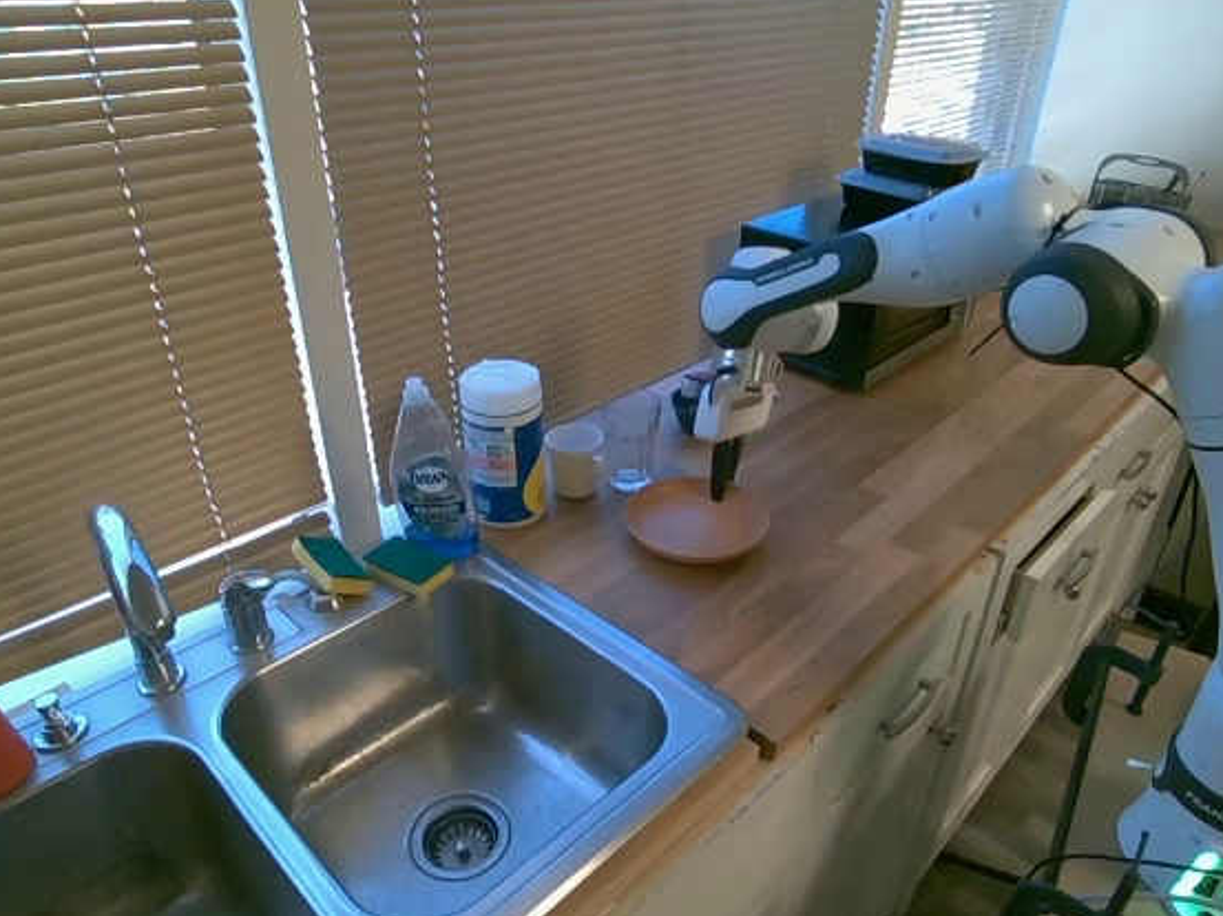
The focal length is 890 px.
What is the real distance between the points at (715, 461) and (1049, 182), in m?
0.553
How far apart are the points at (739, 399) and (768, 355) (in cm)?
7.0
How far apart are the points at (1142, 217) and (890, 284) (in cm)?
22.3
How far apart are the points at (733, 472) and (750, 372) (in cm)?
15.8
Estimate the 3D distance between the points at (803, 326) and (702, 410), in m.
0.168
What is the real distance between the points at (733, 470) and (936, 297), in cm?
42.3
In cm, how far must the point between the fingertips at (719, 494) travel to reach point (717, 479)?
3.5
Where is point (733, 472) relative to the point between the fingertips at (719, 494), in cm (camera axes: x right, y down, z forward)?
1.8, -3.2, -0.4
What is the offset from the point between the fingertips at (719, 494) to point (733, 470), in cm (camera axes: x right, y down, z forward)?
1.8, -3.5, -0.4
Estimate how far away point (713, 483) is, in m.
1.250
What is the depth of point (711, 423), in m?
1.152
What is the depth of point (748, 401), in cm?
123.3
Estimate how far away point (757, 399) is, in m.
1.261
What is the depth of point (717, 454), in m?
1.231
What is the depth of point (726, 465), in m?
1.232
